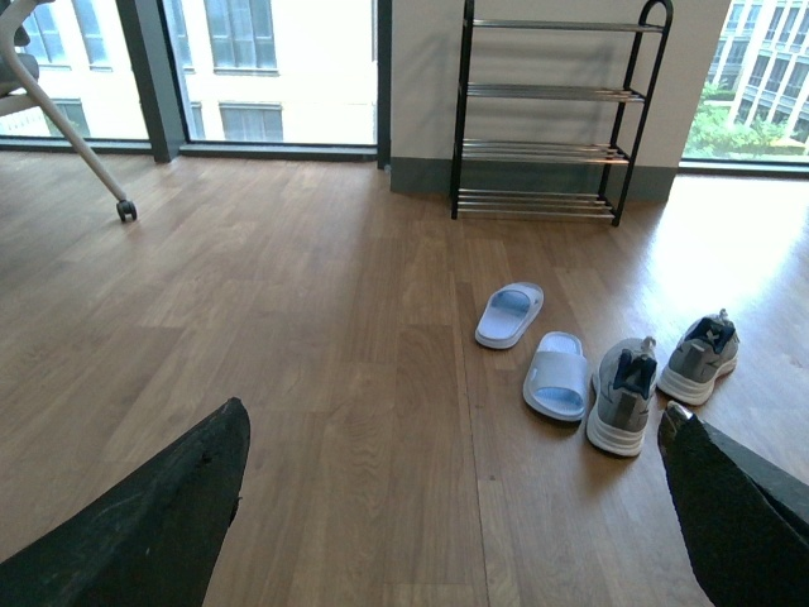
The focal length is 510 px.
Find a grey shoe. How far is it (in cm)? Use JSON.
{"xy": [705, 354], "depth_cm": 81.3}
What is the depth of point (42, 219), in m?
1.449
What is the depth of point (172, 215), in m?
1.490
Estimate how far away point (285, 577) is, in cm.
57.8
